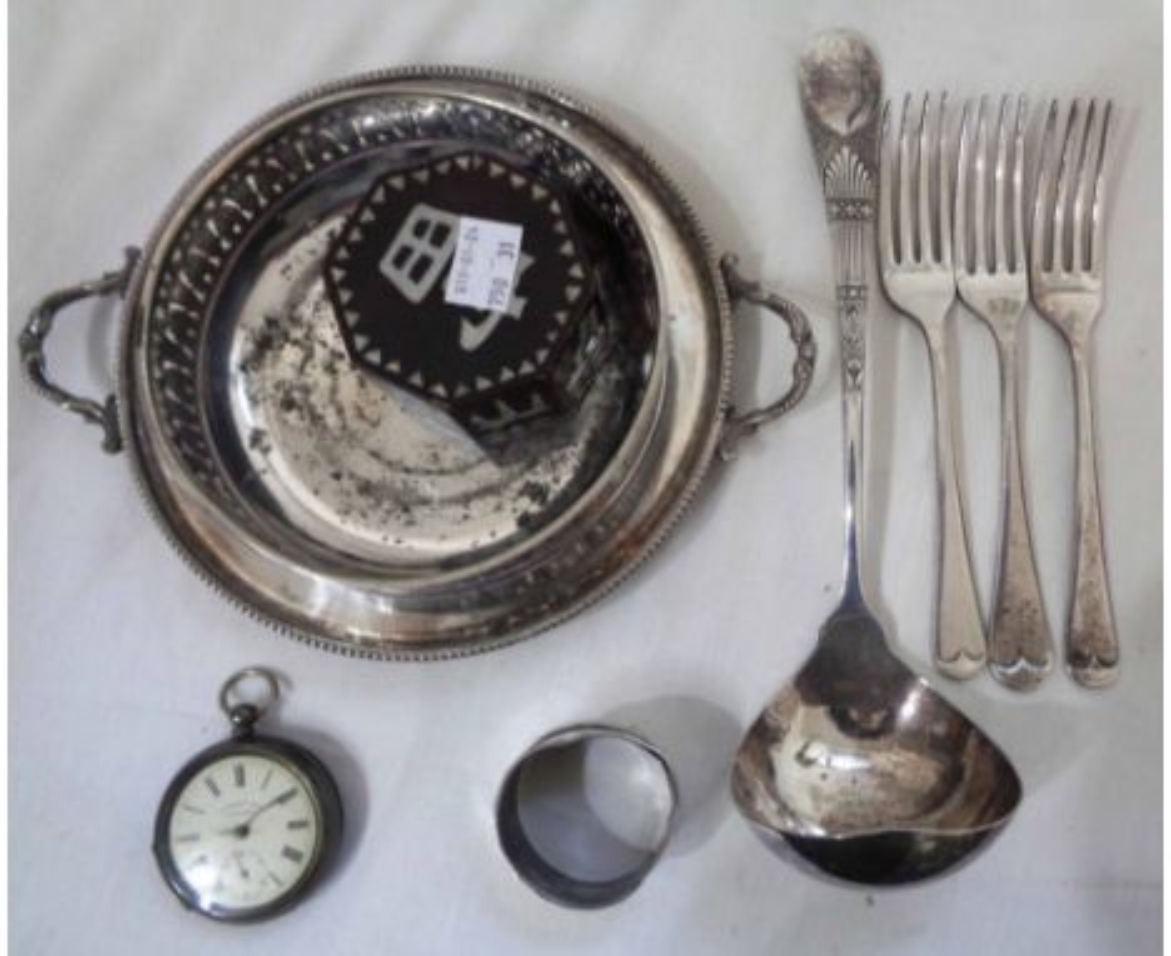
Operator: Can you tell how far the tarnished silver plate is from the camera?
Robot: Approximately 20.3 inches.
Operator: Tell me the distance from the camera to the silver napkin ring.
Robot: Estimated at 19.3 inches.
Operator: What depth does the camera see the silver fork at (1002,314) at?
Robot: The depth is 20.0 inches.
